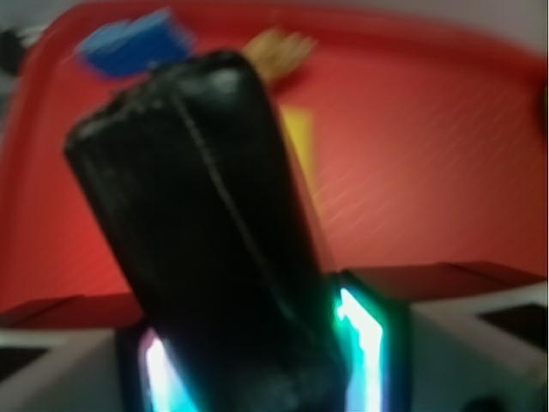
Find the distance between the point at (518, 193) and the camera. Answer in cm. 14.2
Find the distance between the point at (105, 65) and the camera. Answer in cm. 18.1
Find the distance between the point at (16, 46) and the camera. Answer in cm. 20.7
